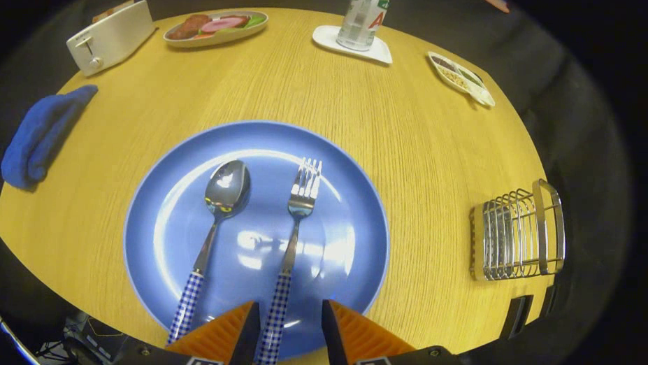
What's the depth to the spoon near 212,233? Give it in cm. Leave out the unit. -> 15.5
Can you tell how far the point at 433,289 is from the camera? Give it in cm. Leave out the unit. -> 17.6
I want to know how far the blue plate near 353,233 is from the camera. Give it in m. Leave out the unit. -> 0.180
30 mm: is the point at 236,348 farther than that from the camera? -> Yes.
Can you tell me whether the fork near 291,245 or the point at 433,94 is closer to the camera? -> fork near 291,245
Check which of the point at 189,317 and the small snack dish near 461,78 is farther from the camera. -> small snack dish near 461,78
